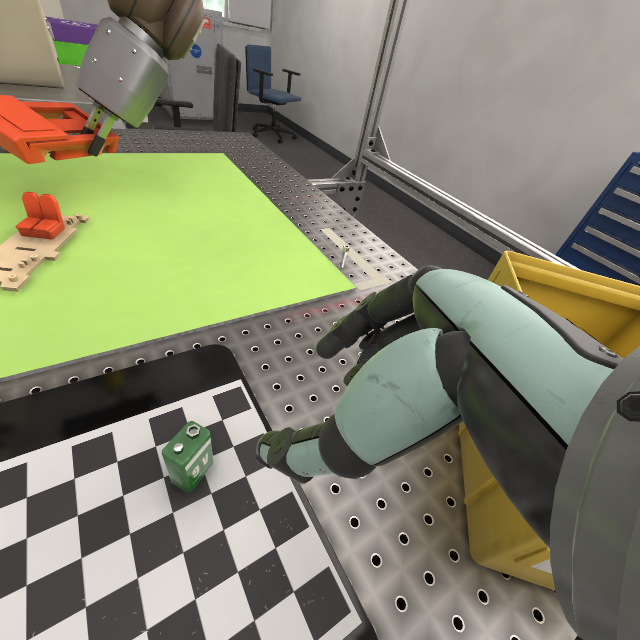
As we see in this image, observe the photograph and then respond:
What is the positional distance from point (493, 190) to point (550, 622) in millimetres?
2739

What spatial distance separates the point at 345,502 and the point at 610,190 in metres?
1.983

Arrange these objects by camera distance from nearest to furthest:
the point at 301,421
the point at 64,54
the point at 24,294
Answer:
the point at 301,421 < the point at 24,294 < the point at 64,54

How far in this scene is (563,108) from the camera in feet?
6.414

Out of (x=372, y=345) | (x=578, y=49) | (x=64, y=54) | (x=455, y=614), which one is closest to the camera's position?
(x=372, y=345)

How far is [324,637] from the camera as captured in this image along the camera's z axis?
182 millimetres

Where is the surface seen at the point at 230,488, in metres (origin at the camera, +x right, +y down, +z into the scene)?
(-0.063, 0.118, 0.229)

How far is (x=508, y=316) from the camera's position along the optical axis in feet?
0.233

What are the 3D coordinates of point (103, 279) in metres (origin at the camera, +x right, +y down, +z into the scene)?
(-0.241, -0.045, 0.363)

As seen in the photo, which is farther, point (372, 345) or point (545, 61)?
point (545, 61)

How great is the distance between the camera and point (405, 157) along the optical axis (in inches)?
118.64

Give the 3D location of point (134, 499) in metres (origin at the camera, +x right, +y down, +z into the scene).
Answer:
(-0.122, 0.118, 0.215)

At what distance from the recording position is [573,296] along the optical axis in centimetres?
32.4

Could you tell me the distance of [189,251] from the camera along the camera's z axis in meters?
0.430

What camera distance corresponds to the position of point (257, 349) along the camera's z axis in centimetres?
33.7

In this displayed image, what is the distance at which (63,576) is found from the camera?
18.2 cm

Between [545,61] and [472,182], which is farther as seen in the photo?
[472,182]

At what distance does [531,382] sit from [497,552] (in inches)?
8.37

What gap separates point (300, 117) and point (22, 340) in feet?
15.712

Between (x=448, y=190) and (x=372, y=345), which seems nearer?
(x=372, y=345)

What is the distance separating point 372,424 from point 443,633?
0.684ft

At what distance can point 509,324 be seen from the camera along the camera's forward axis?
6.9 centimetres

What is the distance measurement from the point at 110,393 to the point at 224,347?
0.100m
